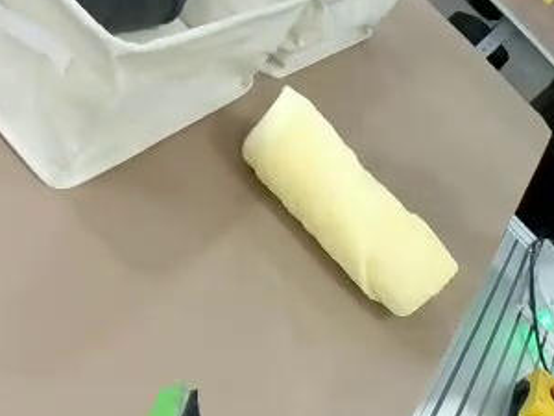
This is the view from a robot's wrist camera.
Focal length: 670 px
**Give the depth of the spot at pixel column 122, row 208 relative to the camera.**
Estimated at 0.498 meters.

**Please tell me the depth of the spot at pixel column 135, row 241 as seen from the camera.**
Its depth is about 0.487 meters.

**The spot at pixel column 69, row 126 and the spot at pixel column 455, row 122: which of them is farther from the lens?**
The spot at pixel column 455, row 122 sits farther back.

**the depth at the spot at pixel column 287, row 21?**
0.578 meters from the camera.

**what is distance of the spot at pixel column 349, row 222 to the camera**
About 0.557 meters from the camera.

